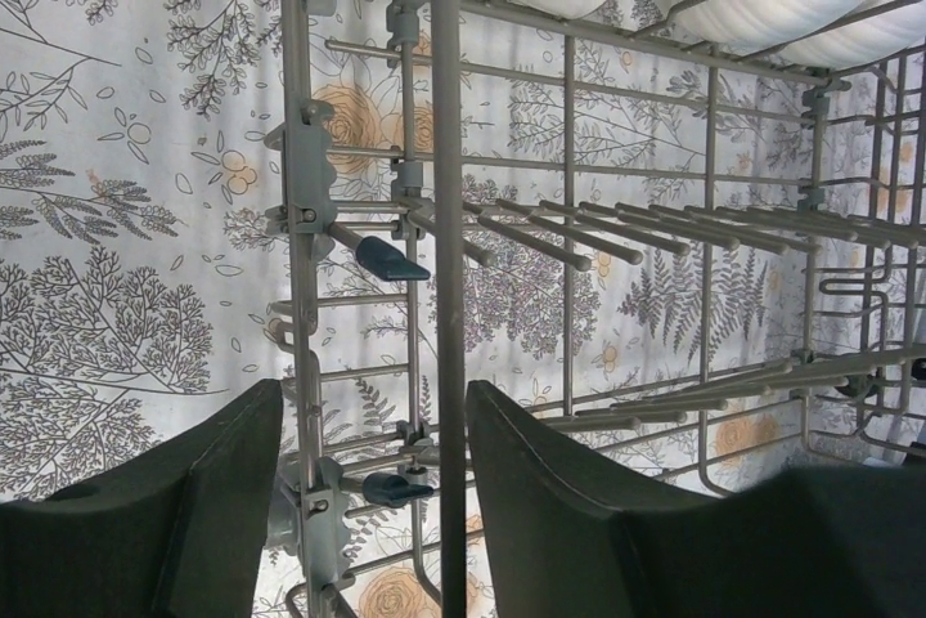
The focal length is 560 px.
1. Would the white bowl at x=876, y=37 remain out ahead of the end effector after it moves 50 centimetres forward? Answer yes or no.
no
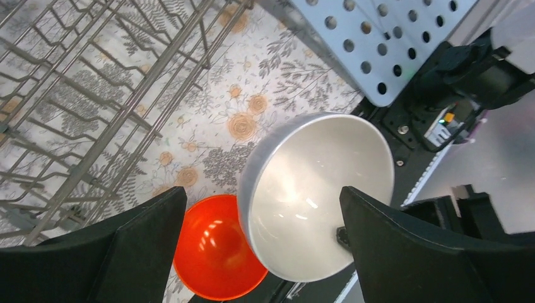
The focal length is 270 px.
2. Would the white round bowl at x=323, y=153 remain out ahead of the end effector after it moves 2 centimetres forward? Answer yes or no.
yes
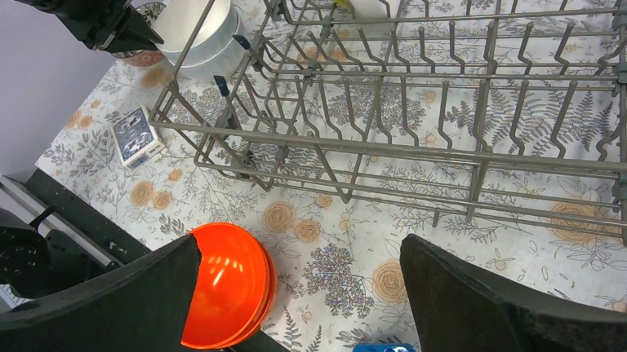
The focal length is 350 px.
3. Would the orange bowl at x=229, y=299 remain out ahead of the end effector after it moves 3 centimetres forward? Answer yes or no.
yes
